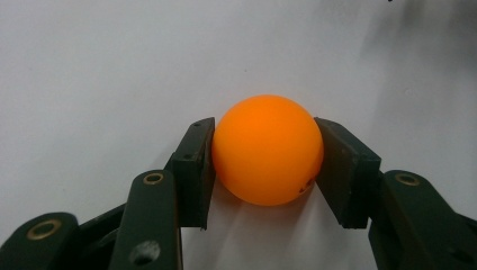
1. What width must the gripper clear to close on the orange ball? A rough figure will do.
0.03 metres
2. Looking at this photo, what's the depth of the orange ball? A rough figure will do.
0.07 metres
